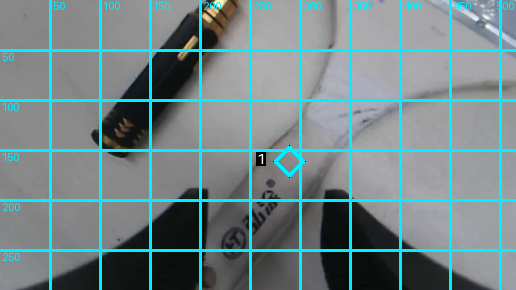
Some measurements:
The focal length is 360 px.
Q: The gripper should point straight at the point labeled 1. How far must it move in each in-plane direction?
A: right by 1.1 centimetres / up by 0.4 centimetres
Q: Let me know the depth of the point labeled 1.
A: 15.1 centimetres
